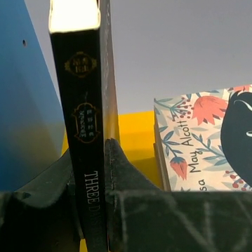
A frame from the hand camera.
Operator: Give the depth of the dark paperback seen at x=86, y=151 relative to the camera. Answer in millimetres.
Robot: 76
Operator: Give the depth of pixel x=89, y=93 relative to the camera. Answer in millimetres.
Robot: 62
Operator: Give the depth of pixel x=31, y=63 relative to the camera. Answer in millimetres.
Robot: 234
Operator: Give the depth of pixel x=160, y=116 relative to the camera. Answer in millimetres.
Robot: 214
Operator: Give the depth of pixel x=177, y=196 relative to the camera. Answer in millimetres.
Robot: 35
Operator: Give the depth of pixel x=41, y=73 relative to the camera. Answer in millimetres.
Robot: 261
